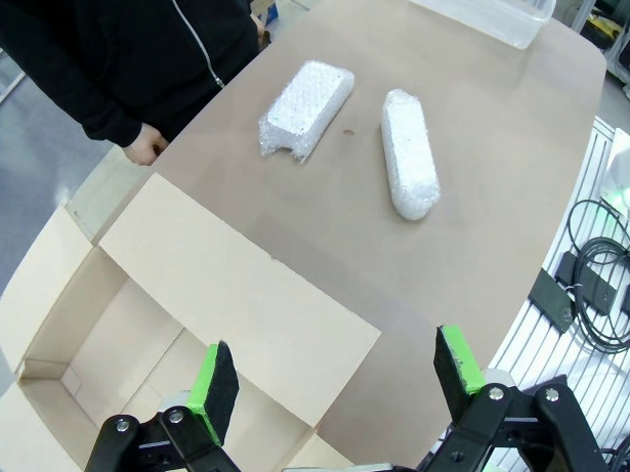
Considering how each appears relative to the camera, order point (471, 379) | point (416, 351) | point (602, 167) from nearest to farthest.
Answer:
point (471, 379), point (416, 351), point (602, 167)

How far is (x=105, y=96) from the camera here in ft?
1.828

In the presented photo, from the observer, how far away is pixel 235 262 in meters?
0.398

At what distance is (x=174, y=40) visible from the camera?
1.763 feet

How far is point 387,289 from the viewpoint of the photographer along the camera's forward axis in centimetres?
48.3

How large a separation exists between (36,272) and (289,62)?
1.778 ft

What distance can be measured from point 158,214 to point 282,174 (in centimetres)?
19.9

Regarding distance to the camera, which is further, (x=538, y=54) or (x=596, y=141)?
(x=596, y=141)

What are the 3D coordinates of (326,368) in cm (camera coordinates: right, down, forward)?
(1.1, 13.3, 35.7)

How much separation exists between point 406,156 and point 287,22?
184.1 centimetres

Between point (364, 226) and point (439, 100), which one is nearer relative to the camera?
point (364, 226)

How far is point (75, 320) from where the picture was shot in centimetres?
44.8

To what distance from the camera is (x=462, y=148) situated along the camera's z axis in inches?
21.14

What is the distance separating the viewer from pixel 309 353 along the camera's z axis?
1.190 feet

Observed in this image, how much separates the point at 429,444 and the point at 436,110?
0.504 meters

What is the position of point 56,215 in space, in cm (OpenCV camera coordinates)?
(-37.7, -3.1, 44.9)

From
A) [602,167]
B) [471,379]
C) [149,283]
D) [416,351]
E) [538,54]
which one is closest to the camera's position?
[471,379]

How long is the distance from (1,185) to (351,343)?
2.452m

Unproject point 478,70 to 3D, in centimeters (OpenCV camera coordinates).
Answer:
(29.9, -30.4, 58.4)

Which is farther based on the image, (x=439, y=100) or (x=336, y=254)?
(x=439, y=100)

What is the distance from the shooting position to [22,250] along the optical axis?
1.548 m

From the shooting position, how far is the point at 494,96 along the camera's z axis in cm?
56.4

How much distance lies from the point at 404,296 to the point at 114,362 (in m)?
0.430
